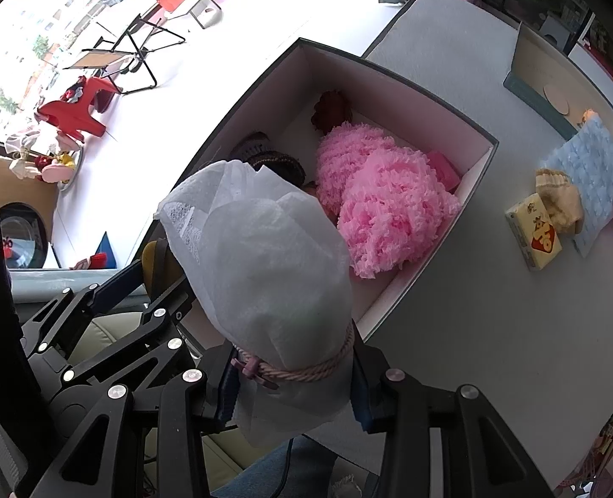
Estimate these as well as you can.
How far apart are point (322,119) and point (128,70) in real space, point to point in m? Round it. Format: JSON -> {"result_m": 1.94}
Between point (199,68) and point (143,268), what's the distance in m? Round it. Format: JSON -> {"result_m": 1.37}
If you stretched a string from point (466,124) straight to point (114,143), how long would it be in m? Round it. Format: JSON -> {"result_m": 1.66}
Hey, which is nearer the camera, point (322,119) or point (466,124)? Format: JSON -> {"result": "point (466,124)"}
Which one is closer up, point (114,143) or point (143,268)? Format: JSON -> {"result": "point (143,268)"}
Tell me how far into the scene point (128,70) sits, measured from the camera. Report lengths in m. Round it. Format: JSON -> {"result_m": 1.19}
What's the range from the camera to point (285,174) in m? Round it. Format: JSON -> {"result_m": 0.22}
